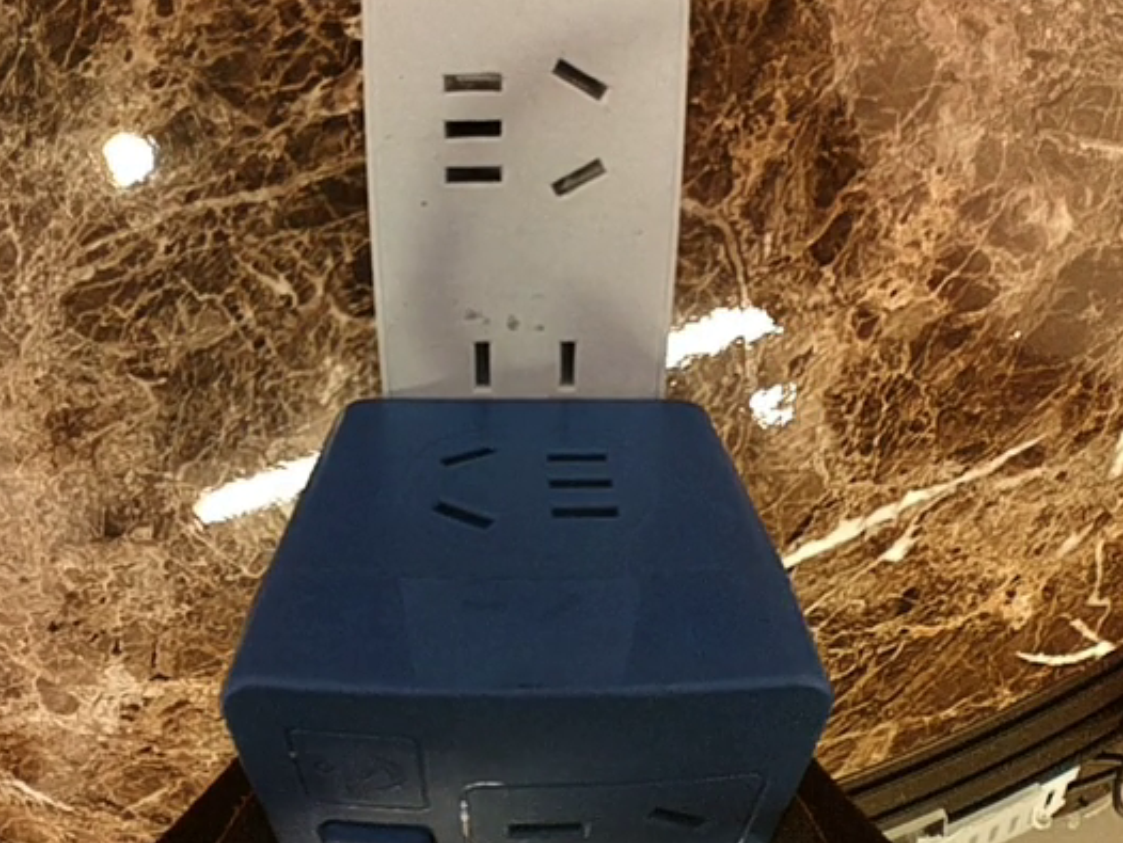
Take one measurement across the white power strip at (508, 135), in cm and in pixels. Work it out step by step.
Actual size ≈ 4.3 cm
Edges: (368, 135), (682, 135)
Size in the image = 682 − 368 = 314 px
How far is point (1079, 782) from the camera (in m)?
0.241
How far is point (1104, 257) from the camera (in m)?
0.133
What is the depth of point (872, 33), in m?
0.113
